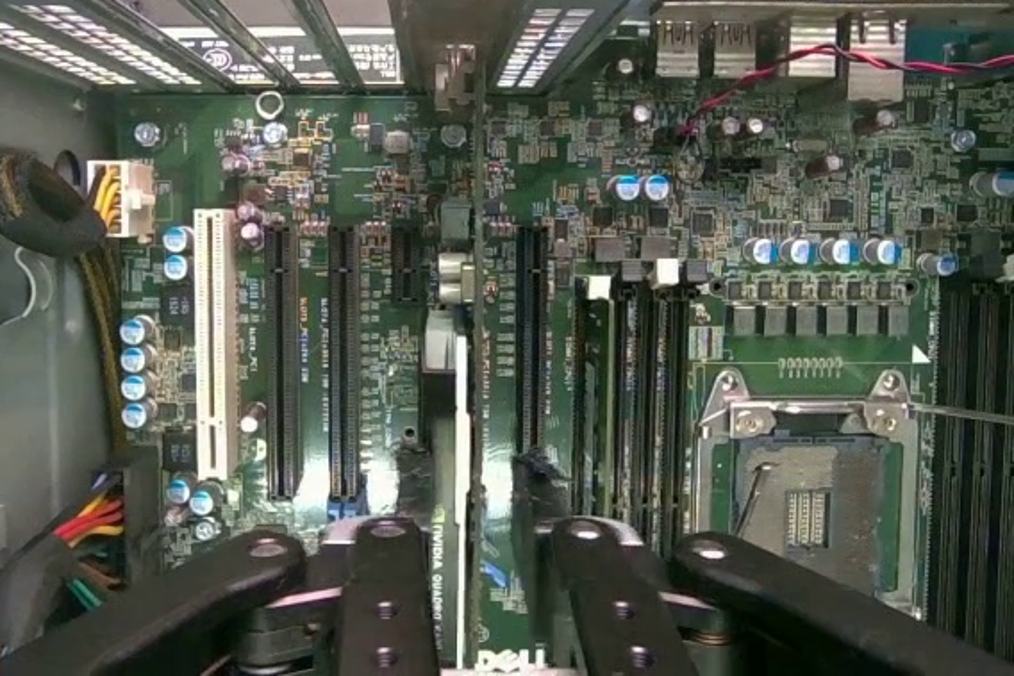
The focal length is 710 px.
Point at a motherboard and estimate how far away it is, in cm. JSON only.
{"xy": [404, 305], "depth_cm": 23.3}
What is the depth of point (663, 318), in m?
0.23
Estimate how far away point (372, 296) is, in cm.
23.3
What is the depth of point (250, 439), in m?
0.23
